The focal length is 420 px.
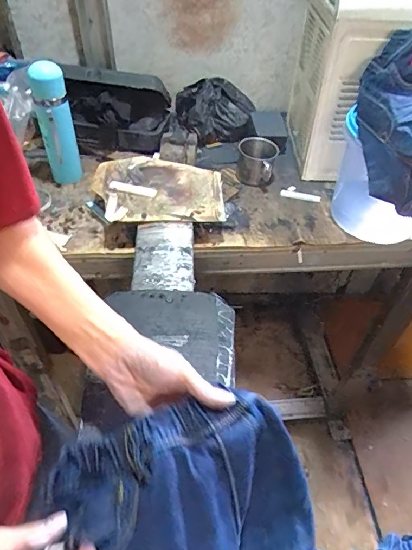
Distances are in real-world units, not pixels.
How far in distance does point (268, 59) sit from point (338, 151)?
37.4 cm

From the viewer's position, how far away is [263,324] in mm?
1601

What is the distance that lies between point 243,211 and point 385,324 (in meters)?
0.922

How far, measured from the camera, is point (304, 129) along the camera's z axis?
0.878m

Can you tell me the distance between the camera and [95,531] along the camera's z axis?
39.2 centimetres

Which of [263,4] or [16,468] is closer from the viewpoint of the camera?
[16,468]

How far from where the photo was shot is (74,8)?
3.260 feet

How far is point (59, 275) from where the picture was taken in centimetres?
44.8

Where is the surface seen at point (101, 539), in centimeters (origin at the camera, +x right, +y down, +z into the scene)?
(-9.7, 24.4, 38.8)

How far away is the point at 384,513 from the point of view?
1.247m

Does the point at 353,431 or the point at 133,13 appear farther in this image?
the point at 353,431

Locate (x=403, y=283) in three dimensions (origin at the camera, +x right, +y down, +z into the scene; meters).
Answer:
(0.671, 0.029, 1.427)

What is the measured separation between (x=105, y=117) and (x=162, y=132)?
0.122 m

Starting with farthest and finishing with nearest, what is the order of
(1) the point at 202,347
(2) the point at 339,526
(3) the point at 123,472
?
(2) the point at 339,526 > (1) the point at 202,347 > (3) the point at 123,472

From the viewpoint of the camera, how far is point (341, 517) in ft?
3.954

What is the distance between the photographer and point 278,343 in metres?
1.564

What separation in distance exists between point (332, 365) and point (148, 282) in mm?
1051

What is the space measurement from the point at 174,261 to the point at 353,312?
106.7 centimetres

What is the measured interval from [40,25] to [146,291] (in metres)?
0.791

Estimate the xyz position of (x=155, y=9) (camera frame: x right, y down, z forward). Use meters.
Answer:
(-0.120, -0.636, 1.006)

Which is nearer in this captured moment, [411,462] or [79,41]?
[79,41]

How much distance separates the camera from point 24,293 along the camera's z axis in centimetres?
43.3

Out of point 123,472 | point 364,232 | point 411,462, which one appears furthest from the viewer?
point 411,462
